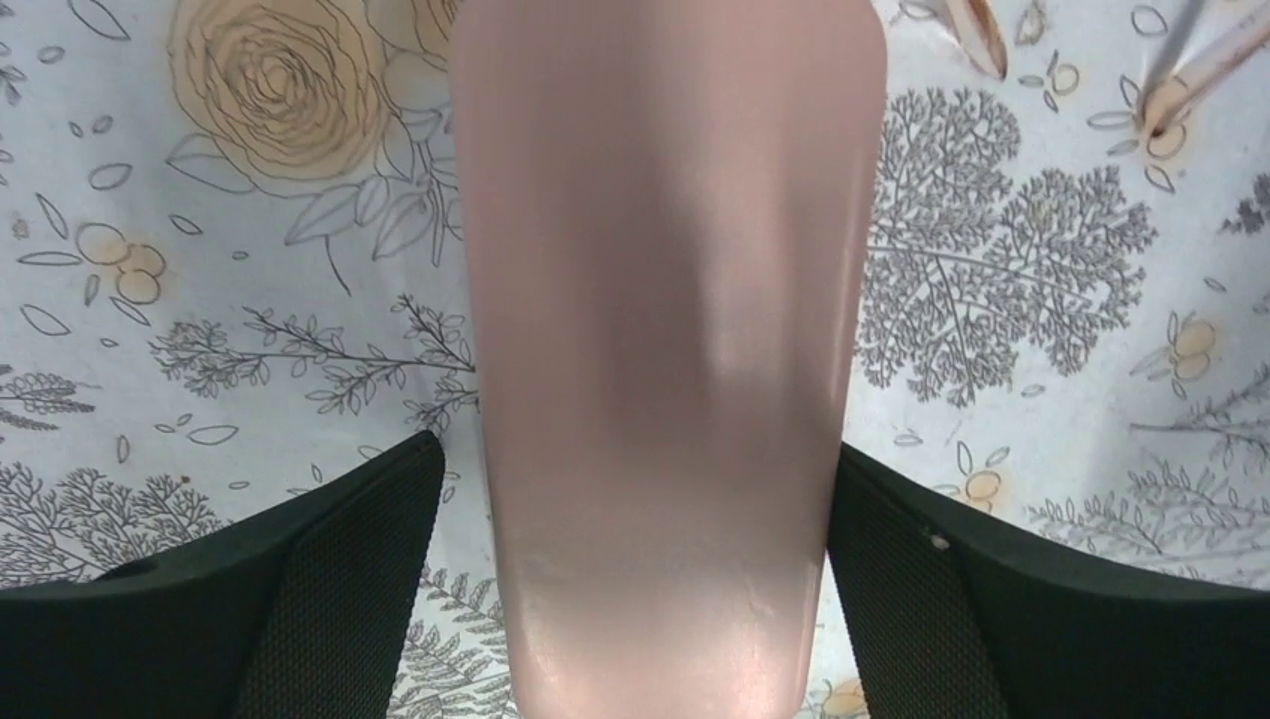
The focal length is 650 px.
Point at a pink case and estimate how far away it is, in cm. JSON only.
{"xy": [668, 120], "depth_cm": 10.4}
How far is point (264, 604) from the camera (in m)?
0.079
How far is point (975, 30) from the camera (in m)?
0.126
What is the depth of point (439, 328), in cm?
14.1
